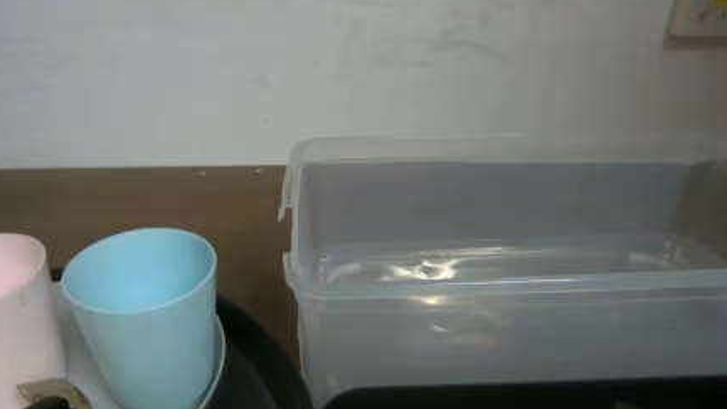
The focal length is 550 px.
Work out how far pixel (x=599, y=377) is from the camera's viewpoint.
The estimated depth of pixel (x=599, y=377) from the camera is 0.289 m.
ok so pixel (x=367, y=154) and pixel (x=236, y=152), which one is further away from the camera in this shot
Measured from the camera, the farther of pixel (x=367, y=154) and pixel (x=236, y=152) is pixel (x=236, y=152).
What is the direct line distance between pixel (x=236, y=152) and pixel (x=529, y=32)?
Straight-line distance, pixel (x=236, y=152) to pixel (x=529, y=32): 0.340 m.
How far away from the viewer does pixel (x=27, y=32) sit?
The photo places pixel (x=27, y=32) at a depth of 0.553 m.
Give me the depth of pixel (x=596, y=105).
The camera's distance to pixel (x=596, y=105) comes out to 0.619 m.
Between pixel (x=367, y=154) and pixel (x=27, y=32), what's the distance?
The distance of pixel (x=367, y=154) from pixel (x=27, y=32) is about 0.406 m.
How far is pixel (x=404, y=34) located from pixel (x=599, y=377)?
distance from pixel (x=404, y=34) to pixel (x=599, y=377) is roughly 0.399 m
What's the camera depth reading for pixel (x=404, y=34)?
Along the camera's viewing axis, pixel (x=404, y=34) is 0.574 m out.
